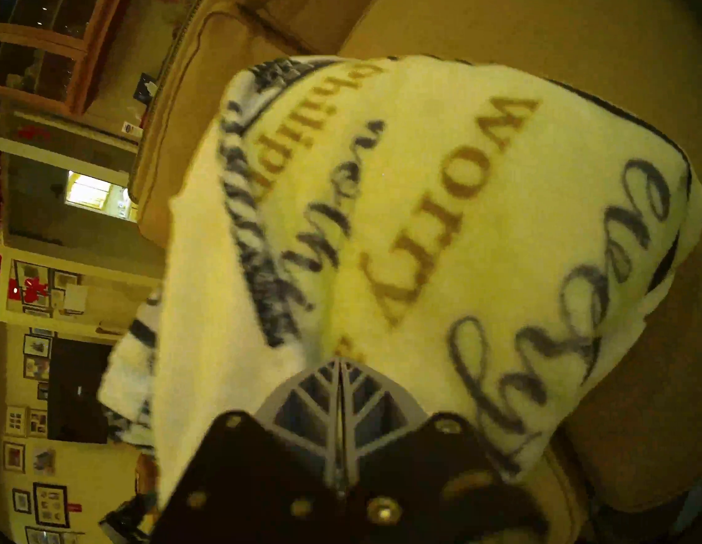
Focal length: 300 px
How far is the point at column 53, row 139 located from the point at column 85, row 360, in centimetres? 293.9
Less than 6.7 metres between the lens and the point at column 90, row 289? Yes.
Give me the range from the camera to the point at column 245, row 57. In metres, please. 0.524
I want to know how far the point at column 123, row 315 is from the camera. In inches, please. 123.5
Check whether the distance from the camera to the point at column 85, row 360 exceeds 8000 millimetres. No.
